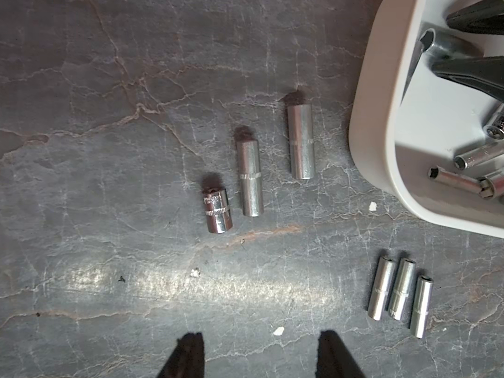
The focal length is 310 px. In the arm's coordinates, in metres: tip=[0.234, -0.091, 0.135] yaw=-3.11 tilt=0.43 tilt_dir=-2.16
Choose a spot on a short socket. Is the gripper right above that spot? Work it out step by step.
Short socket: at (217, 211)
Where the gripper would land: (214, 230)
Gap right in the image ≈ 0.002 m
Gap up in the image ≈ 0.012 m
Image right, in the arm's axes = (cos(yaw), sin(yaw)) = (cos(-3.11), sin(-3.11)) = (-1.000, -0.032)
Image up, in the arm's axes = (-sin(yaw), cos(yaw)) = (0.032, -1.000)
Move = gap right × image right + gap up × image up = 0.002 × (-1.000, -0.032) + 0.012 × (0.032, -1.000) = (-0.002, -0.012) m
New position = tip + move = (0.234, -0.091) + (-0.002, -0.012) = (0.232, -0.103) m
Distance to move = √((-0.002)² + (-0.012)²) = 0.012 m
Lined up (within 0.02 m)? 0.012 < 0.02, so yes
